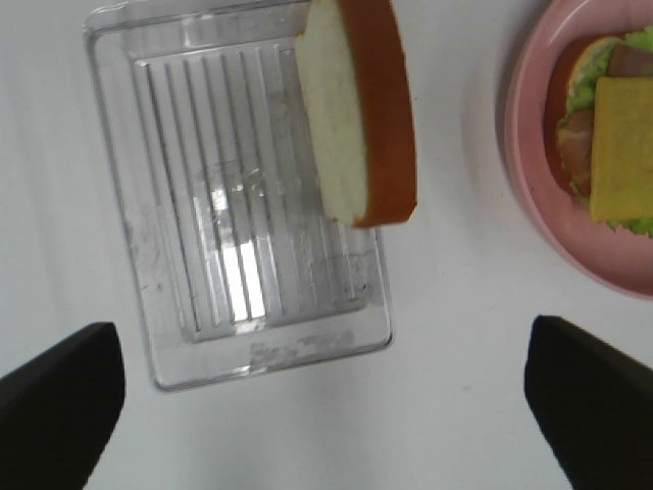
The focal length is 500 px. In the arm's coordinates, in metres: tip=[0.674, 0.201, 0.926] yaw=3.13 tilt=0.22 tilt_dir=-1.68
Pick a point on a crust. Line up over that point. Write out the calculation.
Crust: pixel (370, 25)
Where the gripper would land: (311, 227)
Offset right in the picture: about 0.018 m
Offset up in the picture: about 0.094 m
Picture right, in the arm's axes = (cos(yaw), sin(yaw)) = (cos(3.13), sin(3.13)) = (-1.000, 0.012)
Picture up, in the arm's axes = (-sin(yaw), cos(yaw)) = (-0.012, -1.000)
Move = offset right * picture right + offset up * picture up = 0.018 * (-1.000, 0.012) + 0.094 * (-0.012, -1.000) = (-0.019, -0.094) m
Goal = tip + move = (0.674, 0.201) + (-0.019, -0.094) = (0.655, 0.107) m
Distance to move = sqrt((-0.019)^2 + (-0.094)^2) = 0.096 m
Already lined up (within 0.02 m)? 0.096 >= 0.02, so no
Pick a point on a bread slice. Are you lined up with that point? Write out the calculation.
Bread slice: pixel (348, 50)
Where the gripper would land: (311, 227)
Offset right in the picture: about 0.010 m
Offset up in the picture: about 0.085 m
Picture right, in the arm's axes = (cos(yaw), sin(yaw)) = (cos(3.13), sin(3.13)) = (-1.000, 0.012)
Picture up, in the arm's axes = (-sin(yaw), cos(yaw)) = (-0.012, -1.000)
Move = offset right * picture right + offset up * picture up = 0.010 * (-1.000, 0.012) + 0.085 * (-0.012, -1.000) = (-0.011, -0.085) m
Goal = tip + move = (0.674, 0.201) + (-0.011, -0.085) = (0.663, 0.116) m
Distance to move = sqrt((-0.011)^2 + (-0.085)^2) = 0.086 m
Lined up (within 0.02 m)? 0.086 >= 0.02, so no
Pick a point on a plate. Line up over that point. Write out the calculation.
Plate: pixel (617, 257)
Where the gripper would land: (311, 227)
Offset right in the picture: about 0.195 m
Offset up in the picture: about -0.015 m
Picture right, in the arm's axes = (cos(yaw), sin(yaw)) = (cos(3.13), sin(3.13)) = (-1.000, 0.012)
Picture up, in the arm's axes = (-sin(yaw), cos(yaw)) = (-0.012, -1.000)
Move = offset right * picture right + offset up * picture up = 0.195 * (-1.000, 0.012) + (-0.015) * (-0.012, -1.000) = (-0.195, 0.017) m
Goal = tip + move = (0.674, 0.201) + (-0.195, 0.017) = (0.479, 0.218) m
Distance to move = sqrt((-0.195)^2 + 0.017^2) = 0.196 m
Already lined up (within 0.02 m)? 0.196 >= 0.02, so no
